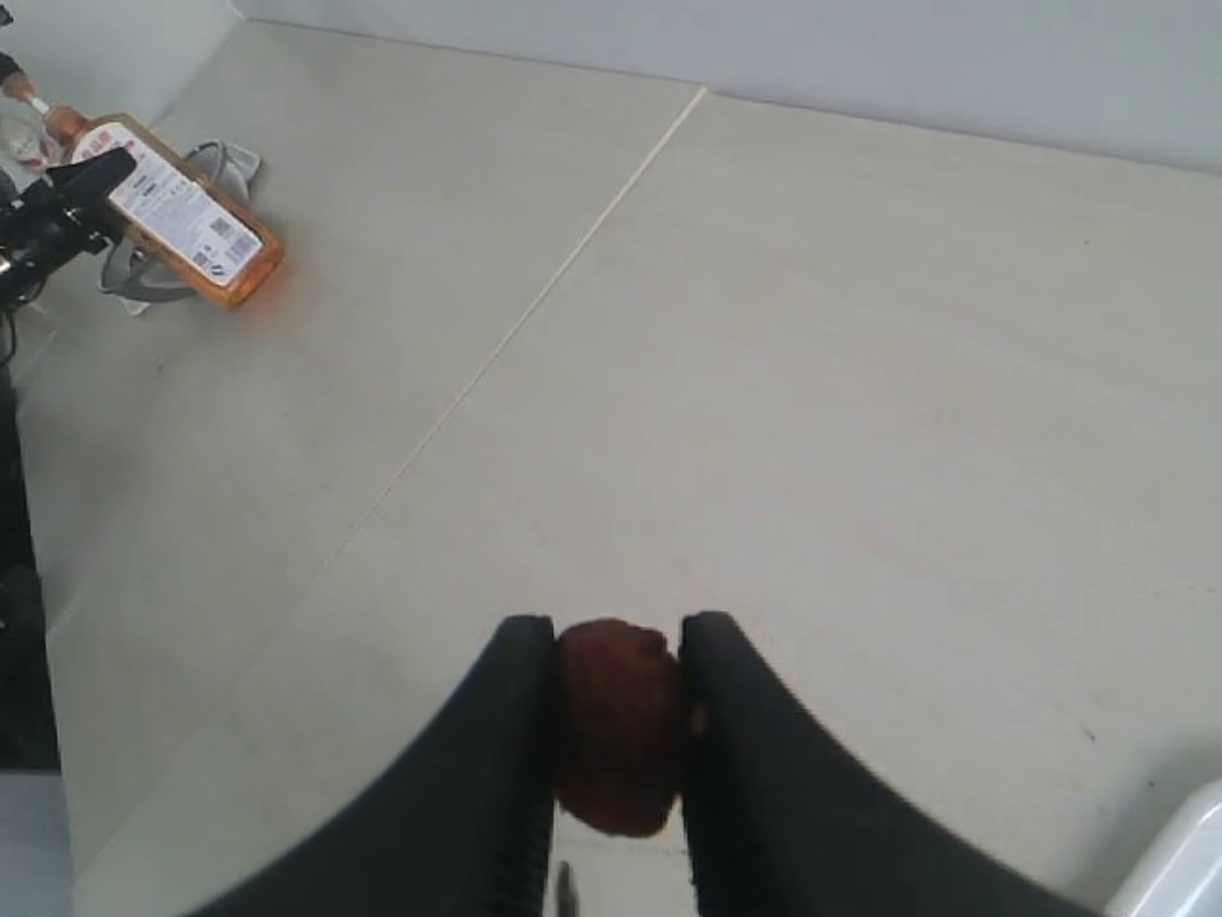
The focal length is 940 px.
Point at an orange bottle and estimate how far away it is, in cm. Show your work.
Location: (184, 218)
Opposite edges: (122, 215), (172, 152)
Apparent size = √((172 − 122)² + (215 − 152)²) = 80 px
Real size ≈ 8.2 cm
Distance = focal length × real size ÷ apparent size = 940 × 8.2 ÷ 80 = 96.3 cm
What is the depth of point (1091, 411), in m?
0.38
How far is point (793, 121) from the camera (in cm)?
59.9
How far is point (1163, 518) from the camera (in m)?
0.34
